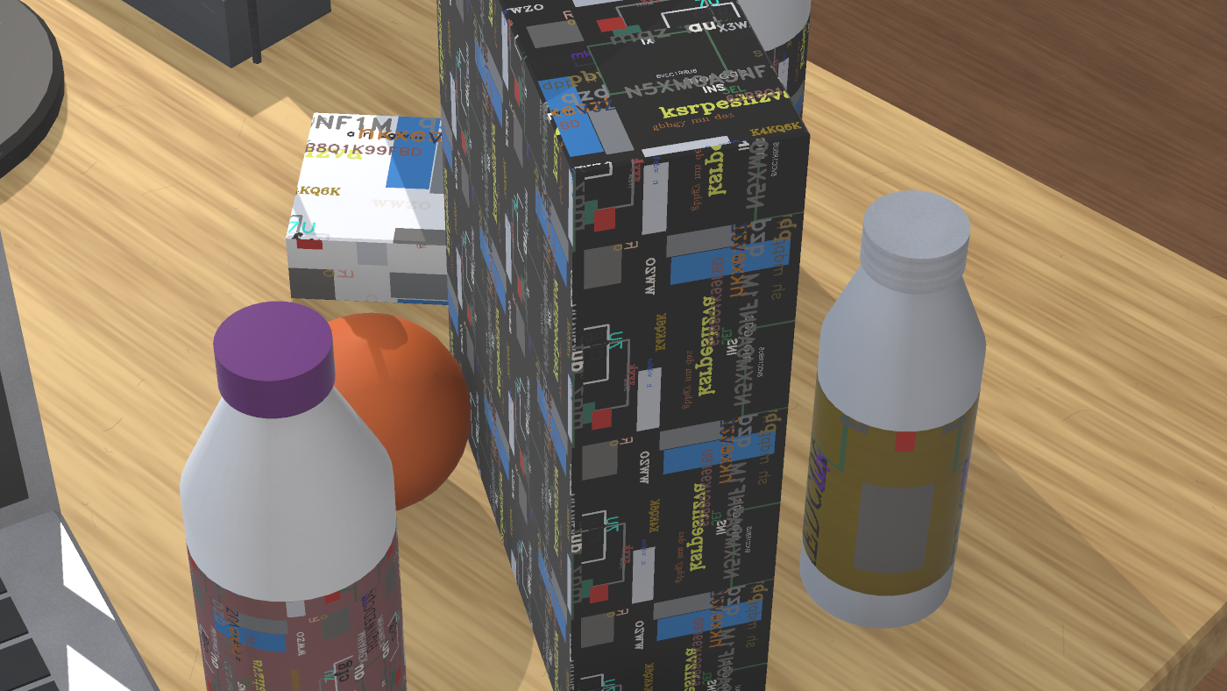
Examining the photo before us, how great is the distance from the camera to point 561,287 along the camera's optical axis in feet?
2.20

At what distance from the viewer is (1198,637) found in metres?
0.81

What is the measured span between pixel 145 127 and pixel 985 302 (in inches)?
12.75

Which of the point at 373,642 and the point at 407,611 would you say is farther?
the point at 407,611

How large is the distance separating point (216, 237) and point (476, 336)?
0.554 feet

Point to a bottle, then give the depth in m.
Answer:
[894,418], 0.752 m

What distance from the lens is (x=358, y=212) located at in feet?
3.00

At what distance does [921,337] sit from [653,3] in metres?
0.13

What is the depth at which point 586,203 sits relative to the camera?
64.0 cm

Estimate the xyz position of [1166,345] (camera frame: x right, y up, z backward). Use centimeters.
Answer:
(19.2, 0.0, -91.1)

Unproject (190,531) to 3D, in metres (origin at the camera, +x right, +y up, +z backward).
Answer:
(-0.111, -0.049, -0.688)

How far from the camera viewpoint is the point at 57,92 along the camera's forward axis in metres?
0.99

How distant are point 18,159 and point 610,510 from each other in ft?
1.17

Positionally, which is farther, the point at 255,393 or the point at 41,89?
the point at 41,89

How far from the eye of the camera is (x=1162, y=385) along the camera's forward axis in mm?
896

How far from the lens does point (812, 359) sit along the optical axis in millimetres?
903

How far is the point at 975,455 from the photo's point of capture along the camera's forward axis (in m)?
0.87
